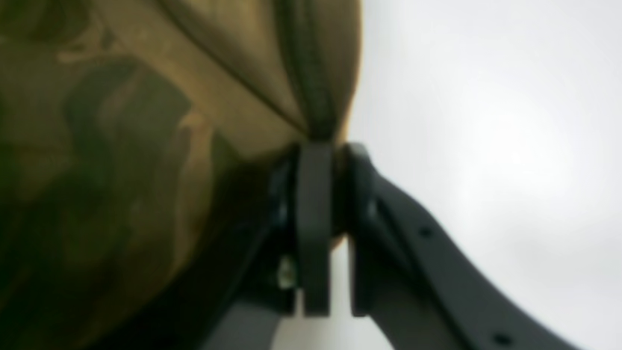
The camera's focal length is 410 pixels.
the T-shirt @ (x=43, y=147) distance to camera: 117 millimetres.
pixel (x=108, y=96) range from camera: 117 millimetres.
Euclidean the T-shirt @ (x=43, y=147)–pixel (x=108, y=96): 23 millimetres.
pixel (x=1, y=153) distance from viewpoint: 117 millimetres.
straight-line distance pixel (x=78, y=46) to pixel (x=1, y=153): 36 millimetres.
nearer item, pixel (x=302, y=81) vs pixel (x=618, y=128): Pixel (x=302, y=81).
pixel (x=78, y=46) depth (from camera): 118 millimetres.
pixel (x=86, y=65) depth estimate: 117 millimetres.
